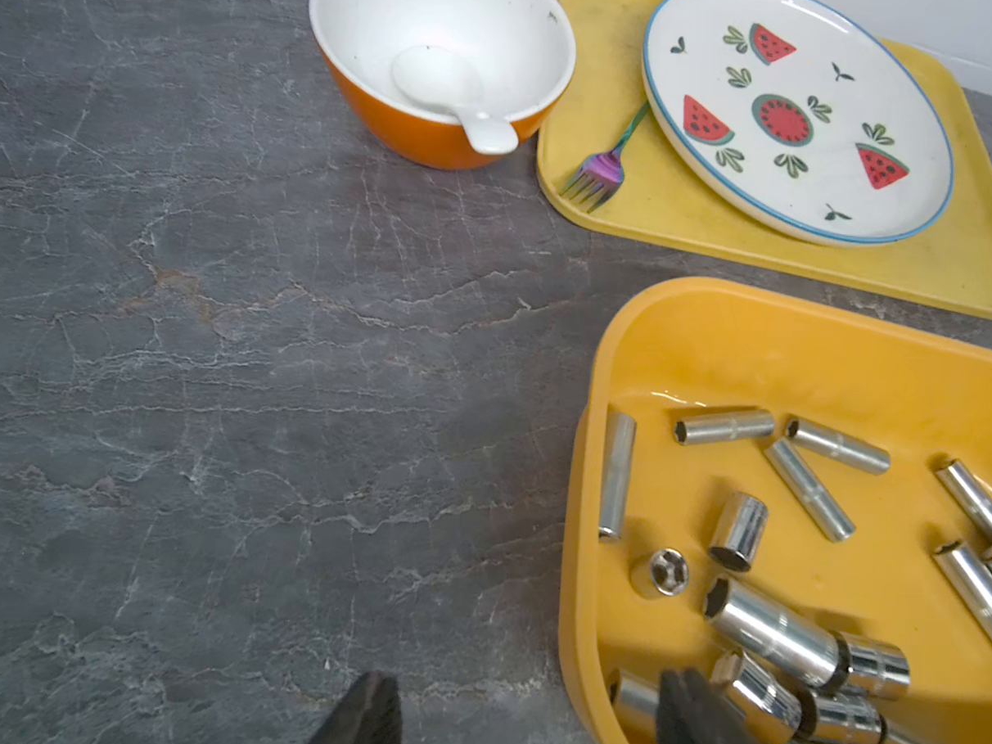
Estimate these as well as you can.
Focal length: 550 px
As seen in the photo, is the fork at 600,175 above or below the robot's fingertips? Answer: Above.
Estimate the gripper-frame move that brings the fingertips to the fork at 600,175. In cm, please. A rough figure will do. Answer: Right by 4 cm, up by 5 cm and forward by 24 cm.
